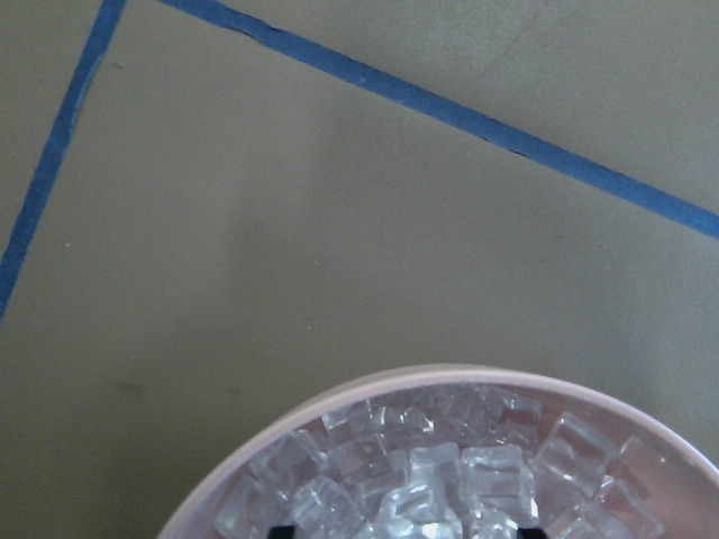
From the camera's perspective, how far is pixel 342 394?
14.2 cm

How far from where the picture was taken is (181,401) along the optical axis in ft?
0.789

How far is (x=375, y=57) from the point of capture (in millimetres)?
232

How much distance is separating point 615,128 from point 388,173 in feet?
0.345

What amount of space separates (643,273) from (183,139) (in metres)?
0.219

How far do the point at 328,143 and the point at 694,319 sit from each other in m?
0.189

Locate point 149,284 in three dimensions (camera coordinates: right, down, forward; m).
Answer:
(-0.096, 0.008, 0.237)

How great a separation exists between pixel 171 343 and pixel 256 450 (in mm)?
113

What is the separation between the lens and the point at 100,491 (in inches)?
9.54

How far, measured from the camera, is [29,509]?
0.242 m

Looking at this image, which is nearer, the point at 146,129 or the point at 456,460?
the point at 456,460

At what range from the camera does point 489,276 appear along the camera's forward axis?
0.239 metres

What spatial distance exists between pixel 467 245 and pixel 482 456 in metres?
0.093

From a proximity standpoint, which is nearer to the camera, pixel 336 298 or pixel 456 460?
pixel 456 460

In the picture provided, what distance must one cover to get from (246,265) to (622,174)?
6.96 inches

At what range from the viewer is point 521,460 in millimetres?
191

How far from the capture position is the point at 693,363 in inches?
9.58

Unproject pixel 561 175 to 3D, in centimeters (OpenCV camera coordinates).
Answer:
(9.1, -4.2, 23.7)

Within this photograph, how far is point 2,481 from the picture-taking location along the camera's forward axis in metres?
0.241

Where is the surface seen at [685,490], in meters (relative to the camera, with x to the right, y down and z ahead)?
(0.105, 0.072, 0.166)
